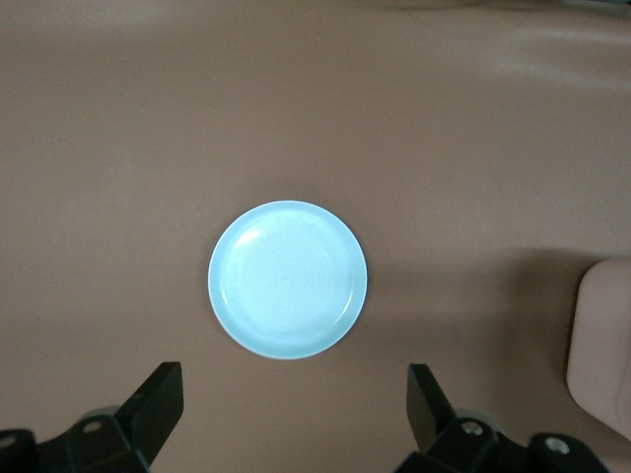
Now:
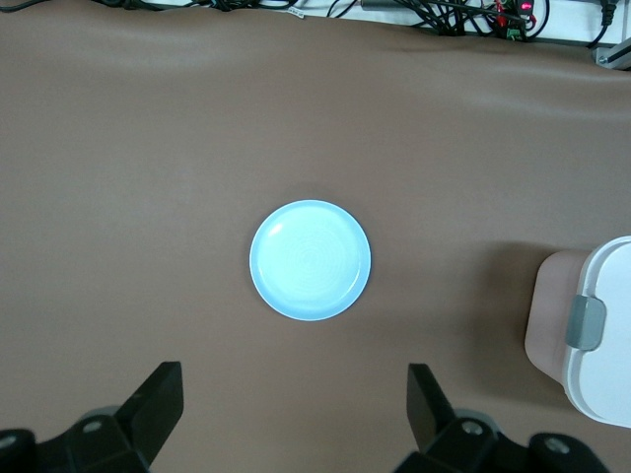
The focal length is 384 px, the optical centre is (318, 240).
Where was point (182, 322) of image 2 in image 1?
[122, 365]
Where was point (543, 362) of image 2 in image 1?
[599, 406]
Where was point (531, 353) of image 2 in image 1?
[579, 393]
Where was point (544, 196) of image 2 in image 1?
[583, 189]
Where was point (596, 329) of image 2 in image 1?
out of view
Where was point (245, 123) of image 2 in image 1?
[201, 103]
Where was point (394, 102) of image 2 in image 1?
[392, 74]
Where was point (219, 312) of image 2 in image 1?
[170, 351]
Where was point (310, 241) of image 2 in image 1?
[287, 255]
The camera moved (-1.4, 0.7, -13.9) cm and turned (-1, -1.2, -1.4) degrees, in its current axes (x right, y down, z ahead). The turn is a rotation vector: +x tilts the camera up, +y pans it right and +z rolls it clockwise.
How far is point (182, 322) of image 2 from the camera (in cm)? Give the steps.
Match in image 1: (122, 365)
Lens distortion: small
Without the rotation = (122, 365) rotated by (1, 1.2, 1.4) degrees = (130, 352)
Parallax in x = 130 - 182 = -52 px
Pixels from centre = 130 - 318 = -188 px
Depth = (focal length · move right - pixels from centre · move ahead) / parallax = (384 · (-1.4) - (-188) · (-13.9)) / (-52) = (-537.6 - 2613.2) / (-52) = -3150.8 / (-52) = 60.6 cm
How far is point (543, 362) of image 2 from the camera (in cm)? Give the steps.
Match in image 1: (599, 406)
Lens distortion: small
Without the rotation = (599, 406) rotated by (1, 1.2, 1.4) degrees = (605, 408)
Parallax in x = 605 - 543 = 62 px
Pixels from centre = 605 - 318 = 287 px
Depth = (focal length · move right - pixels from centre · move ahead) / parallax = (384 · (-1.4) - 287 · (-13.9)) / 62 = (-537.6 - (-3989.3)) / 62 = 3451.7 / 62 = 55.7 cm
